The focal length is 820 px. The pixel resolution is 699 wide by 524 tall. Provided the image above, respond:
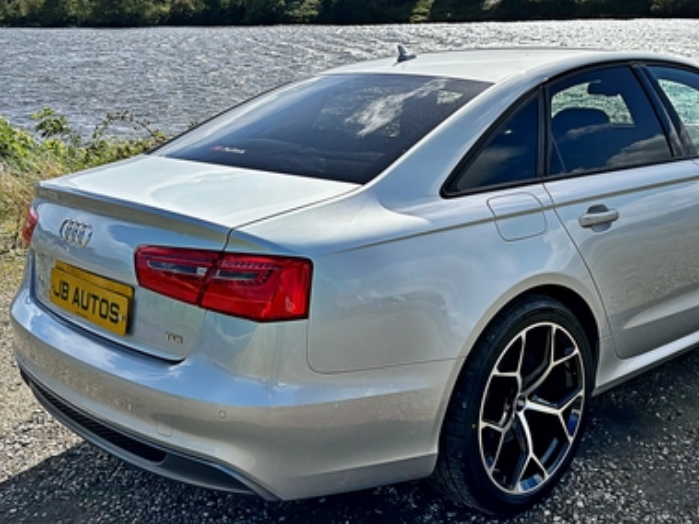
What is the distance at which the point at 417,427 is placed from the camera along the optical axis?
2.38 metres

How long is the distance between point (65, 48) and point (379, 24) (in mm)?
28351

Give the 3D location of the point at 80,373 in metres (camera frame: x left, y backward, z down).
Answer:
(0.78, -2.51, 0.33)

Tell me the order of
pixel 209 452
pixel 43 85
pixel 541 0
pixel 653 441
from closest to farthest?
pixel 209 452 < pixel 653 441 < pixel 43 85 < pixel 541 0

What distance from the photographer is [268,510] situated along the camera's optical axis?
2852 mm

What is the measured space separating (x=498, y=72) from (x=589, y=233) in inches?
26.7

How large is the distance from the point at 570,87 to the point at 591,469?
1428 mm

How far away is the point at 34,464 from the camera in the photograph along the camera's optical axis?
3.28 m

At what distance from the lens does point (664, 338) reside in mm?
3221

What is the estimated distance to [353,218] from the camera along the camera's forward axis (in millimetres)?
2292

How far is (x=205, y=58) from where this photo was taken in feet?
145

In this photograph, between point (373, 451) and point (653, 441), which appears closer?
point (373, 451)

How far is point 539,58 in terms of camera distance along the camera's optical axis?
10.2ft

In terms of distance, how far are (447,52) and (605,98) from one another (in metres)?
0.85

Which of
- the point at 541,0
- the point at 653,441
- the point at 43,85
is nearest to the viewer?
the point at 653,441

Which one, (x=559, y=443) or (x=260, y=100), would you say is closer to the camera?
(x=559, y=443)

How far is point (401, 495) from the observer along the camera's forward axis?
2.89m

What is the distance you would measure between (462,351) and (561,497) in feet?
2.71

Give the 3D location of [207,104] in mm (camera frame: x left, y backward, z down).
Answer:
(4260, -25303, -4775)

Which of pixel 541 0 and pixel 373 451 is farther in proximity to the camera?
pixel 541 0

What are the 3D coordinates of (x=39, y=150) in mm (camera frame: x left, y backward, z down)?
(4307, -11946, -1567)

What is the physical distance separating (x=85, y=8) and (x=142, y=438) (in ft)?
283

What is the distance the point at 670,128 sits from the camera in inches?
130
